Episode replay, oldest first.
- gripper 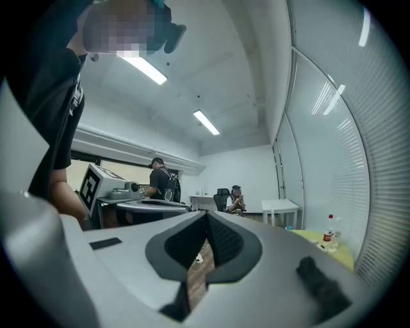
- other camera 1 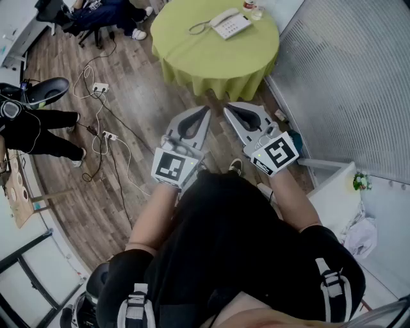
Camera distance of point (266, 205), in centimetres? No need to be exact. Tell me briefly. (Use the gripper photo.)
Roughly 162 cm.
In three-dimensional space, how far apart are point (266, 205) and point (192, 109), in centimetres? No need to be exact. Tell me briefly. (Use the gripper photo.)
Best guess: 306 cm.
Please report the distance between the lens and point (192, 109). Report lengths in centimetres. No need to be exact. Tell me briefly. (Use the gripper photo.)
Estimated at 260 cm.
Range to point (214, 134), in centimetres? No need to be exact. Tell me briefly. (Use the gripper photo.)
About 309 cm.
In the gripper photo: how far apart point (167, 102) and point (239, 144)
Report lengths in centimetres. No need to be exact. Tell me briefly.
They're about 293 cm apart.
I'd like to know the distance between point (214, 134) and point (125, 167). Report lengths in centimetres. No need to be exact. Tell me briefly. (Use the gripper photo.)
282 cm
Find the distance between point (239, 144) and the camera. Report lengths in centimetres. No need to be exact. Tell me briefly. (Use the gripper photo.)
Roughly 373 cm.
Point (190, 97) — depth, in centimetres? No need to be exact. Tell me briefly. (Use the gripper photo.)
About 217 cm.
